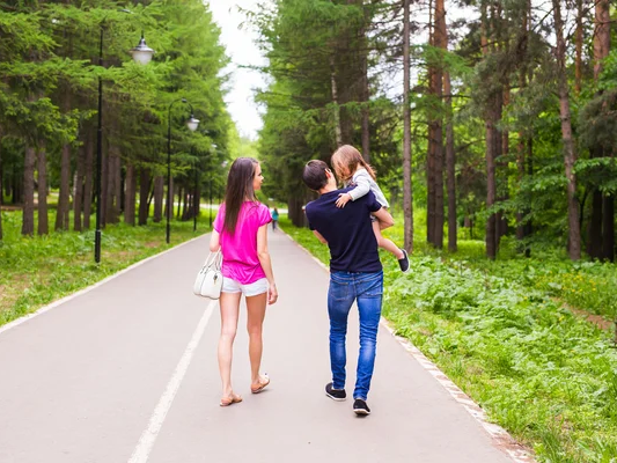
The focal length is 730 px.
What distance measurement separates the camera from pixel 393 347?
8888 millimetres

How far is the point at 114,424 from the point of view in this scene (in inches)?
219

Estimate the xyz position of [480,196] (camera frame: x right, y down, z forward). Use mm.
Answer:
(8488, -1737, 35883)

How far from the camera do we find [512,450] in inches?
196

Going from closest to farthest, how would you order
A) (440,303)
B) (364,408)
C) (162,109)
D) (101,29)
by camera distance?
(364,408) < (440,303) < (101,29) < (162,109)

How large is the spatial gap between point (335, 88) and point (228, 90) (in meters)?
20.9

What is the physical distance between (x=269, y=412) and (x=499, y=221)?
31010 mm

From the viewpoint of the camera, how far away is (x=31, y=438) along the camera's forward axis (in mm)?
5247

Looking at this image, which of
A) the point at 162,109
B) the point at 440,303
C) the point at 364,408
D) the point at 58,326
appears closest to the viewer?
the point at 364,408

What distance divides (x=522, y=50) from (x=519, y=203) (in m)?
6.16

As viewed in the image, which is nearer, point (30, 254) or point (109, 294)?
point (109, 294)

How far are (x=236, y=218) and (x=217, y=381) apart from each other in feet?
6.01

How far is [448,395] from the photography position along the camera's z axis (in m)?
6.53

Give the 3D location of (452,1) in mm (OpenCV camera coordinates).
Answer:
(5493, -8791, 27914)

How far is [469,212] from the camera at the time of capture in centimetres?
4387

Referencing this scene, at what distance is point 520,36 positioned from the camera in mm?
21125

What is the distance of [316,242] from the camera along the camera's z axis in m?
34.1

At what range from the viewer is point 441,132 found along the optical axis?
3079 cm

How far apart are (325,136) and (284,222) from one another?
1638 inches

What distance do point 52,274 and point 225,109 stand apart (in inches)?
1688

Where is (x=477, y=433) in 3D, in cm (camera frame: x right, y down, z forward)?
(124, 149, 537)

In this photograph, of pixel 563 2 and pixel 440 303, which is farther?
pixel 563 2
